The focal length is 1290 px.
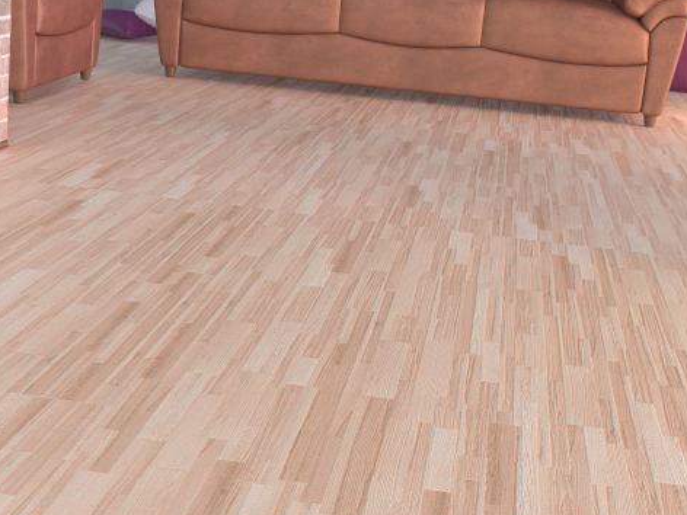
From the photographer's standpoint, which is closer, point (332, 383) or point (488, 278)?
point (332, 383)

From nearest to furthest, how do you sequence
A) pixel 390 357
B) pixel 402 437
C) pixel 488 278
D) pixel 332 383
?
pixel 402 437, pixel 332 383, pixel 390 357, pixel 488 278

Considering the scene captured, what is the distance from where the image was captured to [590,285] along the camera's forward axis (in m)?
2.67

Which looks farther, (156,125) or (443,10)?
(443,10)

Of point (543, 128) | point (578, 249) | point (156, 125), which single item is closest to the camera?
point (578, 249)

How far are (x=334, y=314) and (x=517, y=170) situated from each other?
65.9 inches

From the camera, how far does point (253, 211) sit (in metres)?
3.05

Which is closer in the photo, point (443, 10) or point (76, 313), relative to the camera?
point (76, 313)

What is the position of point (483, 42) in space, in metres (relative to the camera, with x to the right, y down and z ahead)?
(0.55, -0.84, 5.00)

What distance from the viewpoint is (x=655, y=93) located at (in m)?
4.96

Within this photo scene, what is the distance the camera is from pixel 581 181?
149 inches

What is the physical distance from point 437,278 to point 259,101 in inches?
91.5

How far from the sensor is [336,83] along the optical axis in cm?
549

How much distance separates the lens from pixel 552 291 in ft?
8.55

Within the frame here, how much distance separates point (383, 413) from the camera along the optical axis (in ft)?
6.19

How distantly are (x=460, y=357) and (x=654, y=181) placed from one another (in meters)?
1.93

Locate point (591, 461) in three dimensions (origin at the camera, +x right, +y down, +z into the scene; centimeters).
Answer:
(34, 28, 179)

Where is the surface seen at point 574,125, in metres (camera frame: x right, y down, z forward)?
(0.87, -0.50, 4.88)

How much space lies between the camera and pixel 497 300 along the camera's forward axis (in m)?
2.51

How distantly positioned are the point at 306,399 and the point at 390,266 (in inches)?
31.6

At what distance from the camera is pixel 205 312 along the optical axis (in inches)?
89.5

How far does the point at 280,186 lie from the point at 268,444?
1.66 meters

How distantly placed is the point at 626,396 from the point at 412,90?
317cm
